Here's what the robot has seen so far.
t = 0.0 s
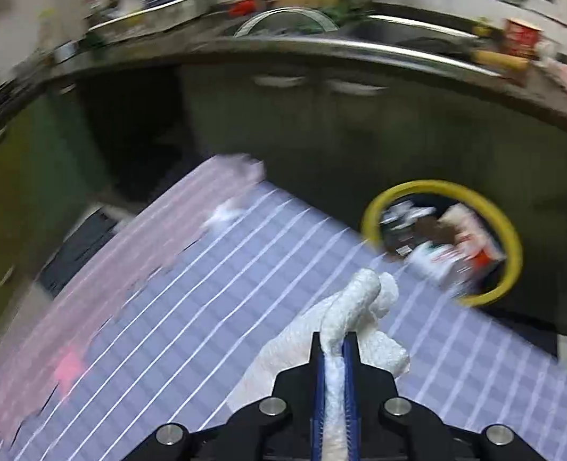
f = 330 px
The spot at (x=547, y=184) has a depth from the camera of 22 inches.
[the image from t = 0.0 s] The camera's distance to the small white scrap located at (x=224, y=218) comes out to 16 inches.
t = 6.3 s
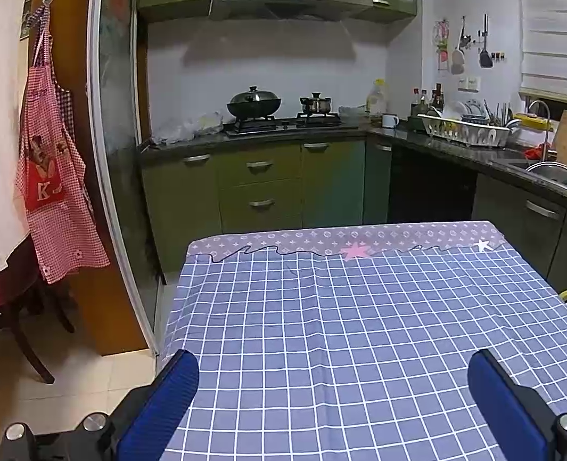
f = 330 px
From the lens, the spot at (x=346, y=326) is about 16 inches away.
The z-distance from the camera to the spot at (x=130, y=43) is 58 inches.
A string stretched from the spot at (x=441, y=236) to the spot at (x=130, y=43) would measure 72 inches.
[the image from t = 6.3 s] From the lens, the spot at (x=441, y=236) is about 24 inches away.
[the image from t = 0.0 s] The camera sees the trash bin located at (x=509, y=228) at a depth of 16 inches.
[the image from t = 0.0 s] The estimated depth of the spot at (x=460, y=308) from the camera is 12 inches.
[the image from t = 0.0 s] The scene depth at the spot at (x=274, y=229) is 15 inches.
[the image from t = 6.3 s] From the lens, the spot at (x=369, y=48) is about 84 inches away.
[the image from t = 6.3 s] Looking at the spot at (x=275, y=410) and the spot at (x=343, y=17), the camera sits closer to the spot at (x=275, y=410).
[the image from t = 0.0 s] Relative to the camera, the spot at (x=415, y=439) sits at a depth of 2 inches.
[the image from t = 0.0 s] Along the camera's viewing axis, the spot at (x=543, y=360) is 9 inches out.
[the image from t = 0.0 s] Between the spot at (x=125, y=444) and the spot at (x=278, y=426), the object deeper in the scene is the spot at (x=125, y=444).
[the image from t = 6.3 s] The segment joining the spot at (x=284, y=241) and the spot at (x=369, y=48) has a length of 86 inches.
